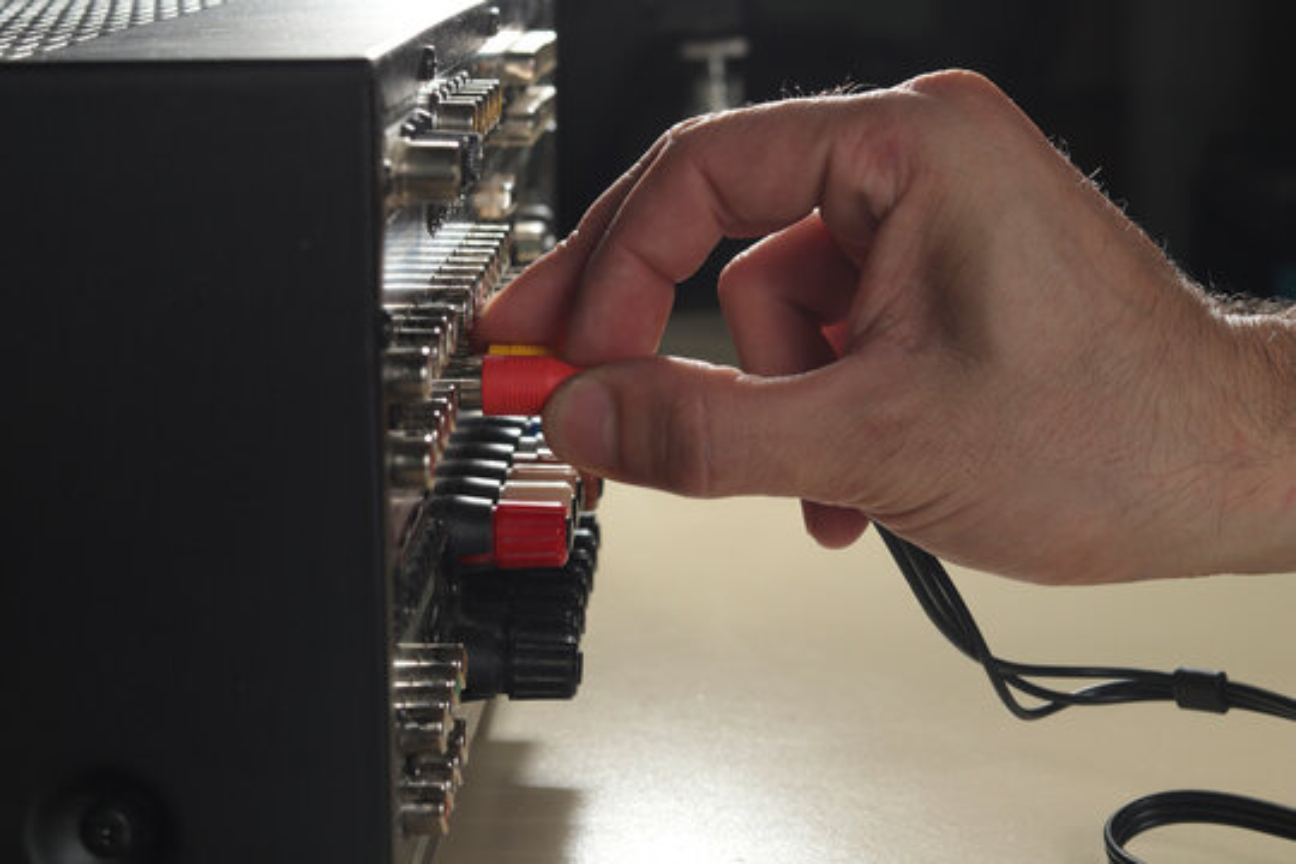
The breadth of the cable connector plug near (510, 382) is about 0.011 m.
